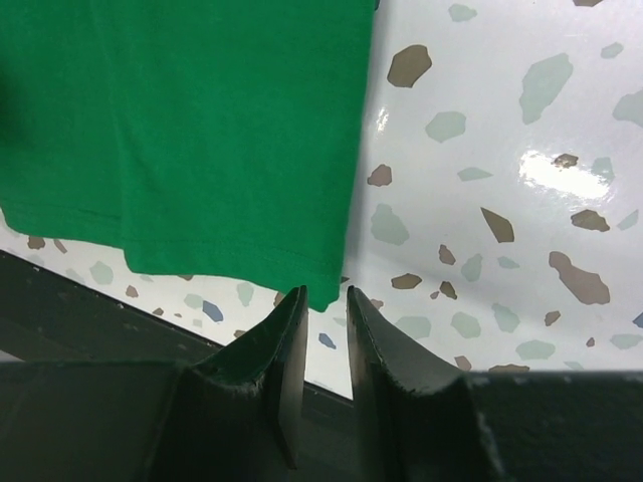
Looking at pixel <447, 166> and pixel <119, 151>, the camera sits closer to pixel <447, 166>.
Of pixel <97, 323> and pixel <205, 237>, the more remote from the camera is pixel <97, 323>.
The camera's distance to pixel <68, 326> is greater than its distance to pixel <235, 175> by 10.4 cm.
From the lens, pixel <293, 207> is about 17.6 cm away.
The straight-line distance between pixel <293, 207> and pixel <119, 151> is 9.0 cm.
